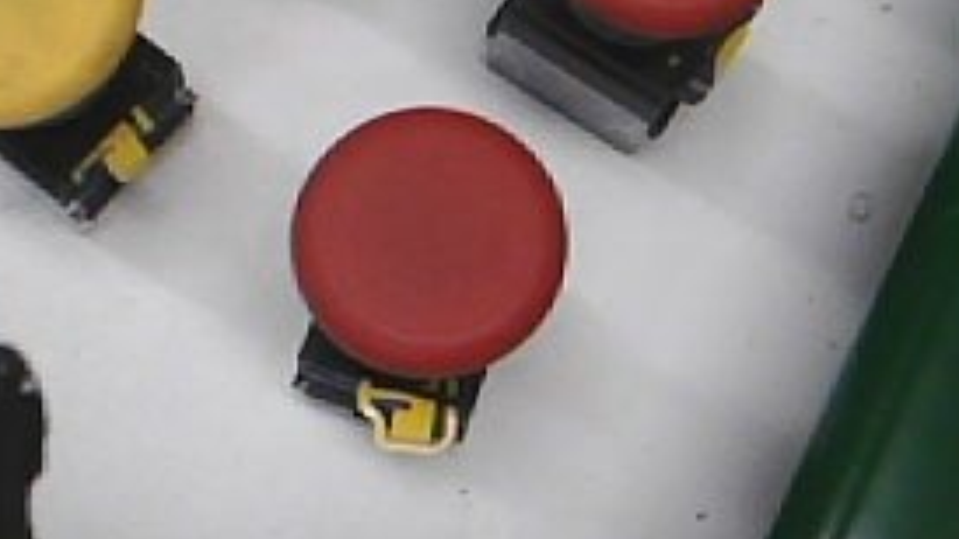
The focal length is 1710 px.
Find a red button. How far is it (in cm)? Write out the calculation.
Position in the image: (425, 225)
Opposite edges: (292, 243), (565, 243)
Apparent size = 565 - 292 = 273 px
True size ≈ 3.7 cm
Depth = focal length × true size / apparent size = 1710 × 3.7 / 273 = 23.2 cm
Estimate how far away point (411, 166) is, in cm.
23.9
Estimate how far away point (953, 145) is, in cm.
26.8
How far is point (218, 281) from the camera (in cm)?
30.4
